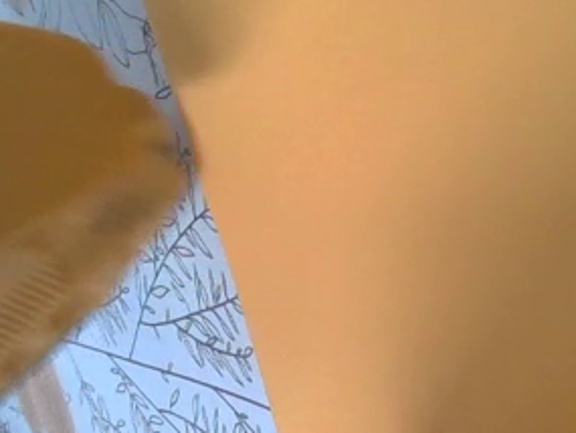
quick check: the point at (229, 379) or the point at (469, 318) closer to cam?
The point at (469, 318) is the nearer one.
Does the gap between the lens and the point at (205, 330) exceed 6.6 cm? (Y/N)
Y
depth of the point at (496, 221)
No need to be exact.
Maybe 7 cm.
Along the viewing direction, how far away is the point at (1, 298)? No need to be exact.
Somewhere near 9 cm.
